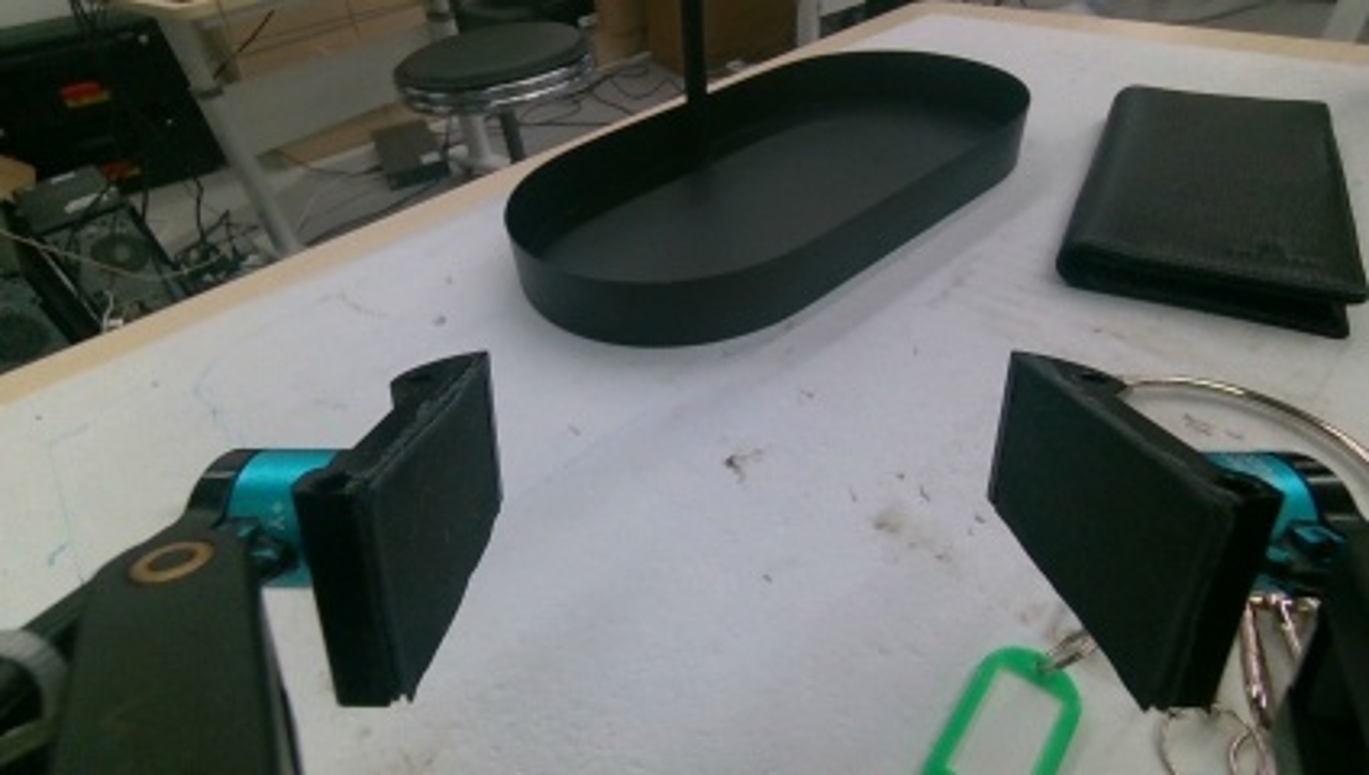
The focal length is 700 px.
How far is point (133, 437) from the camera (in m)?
0.267
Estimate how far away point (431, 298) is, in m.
0.321
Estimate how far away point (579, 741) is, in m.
0.163
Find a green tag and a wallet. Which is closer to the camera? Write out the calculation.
Green tag: at (1012, 721), depth ≈ 15.6 cm
Wallet: at (1222, 208), depth ≈ 28.2 cm
Compare the depths: 15.6 < 28.2
Answer: green tag
